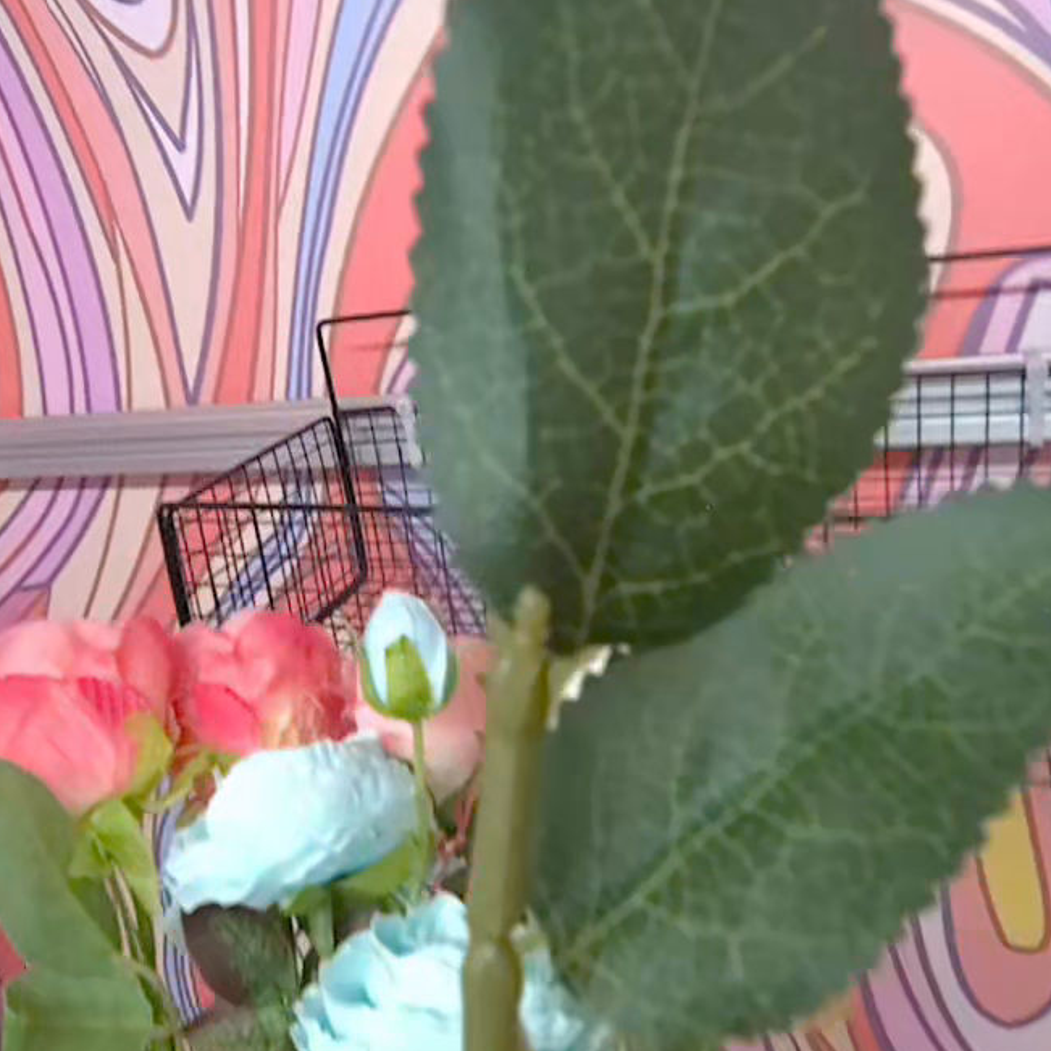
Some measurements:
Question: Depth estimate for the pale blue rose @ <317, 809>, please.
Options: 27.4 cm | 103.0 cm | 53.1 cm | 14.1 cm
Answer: 27.4 cm

